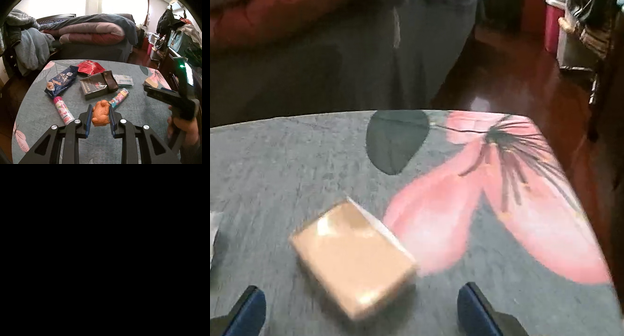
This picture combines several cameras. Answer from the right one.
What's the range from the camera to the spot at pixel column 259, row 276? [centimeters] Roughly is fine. 12
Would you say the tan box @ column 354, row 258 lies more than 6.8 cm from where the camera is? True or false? True.
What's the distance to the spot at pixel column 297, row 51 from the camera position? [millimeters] 359
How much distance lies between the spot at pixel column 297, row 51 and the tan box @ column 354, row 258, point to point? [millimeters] 349
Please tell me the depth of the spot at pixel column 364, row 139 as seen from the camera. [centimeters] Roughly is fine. 20
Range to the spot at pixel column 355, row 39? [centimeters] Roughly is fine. 38
